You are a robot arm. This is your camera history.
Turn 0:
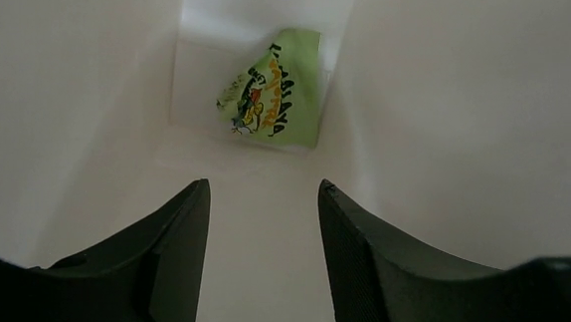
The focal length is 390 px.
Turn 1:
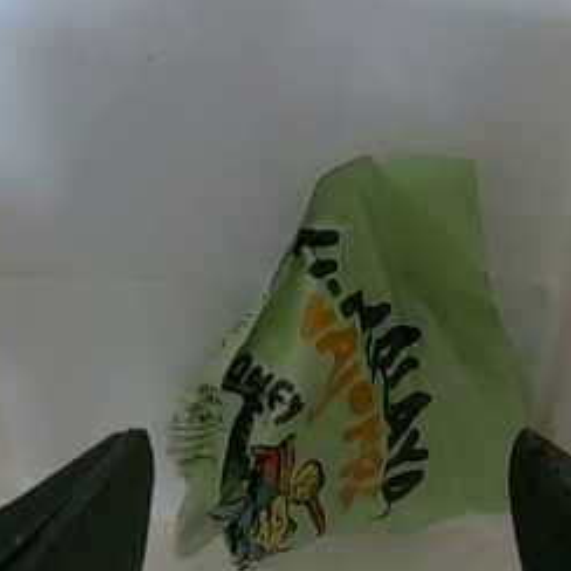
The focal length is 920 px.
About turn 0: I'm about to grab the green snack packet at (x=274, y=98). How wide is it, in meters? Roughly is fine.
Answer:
0.07 m
